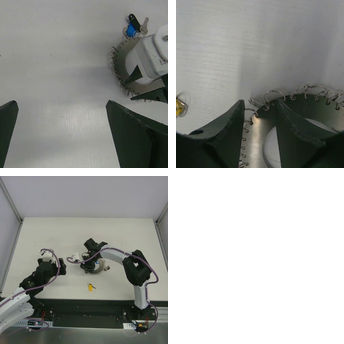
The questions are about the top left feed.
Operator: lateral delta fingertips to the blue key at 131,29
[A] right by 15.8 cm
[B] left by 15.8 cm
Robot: A
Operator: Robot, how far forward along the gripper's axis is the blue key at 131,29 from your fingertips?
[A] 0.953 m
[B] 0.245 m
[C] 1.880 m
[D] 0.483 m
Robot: B
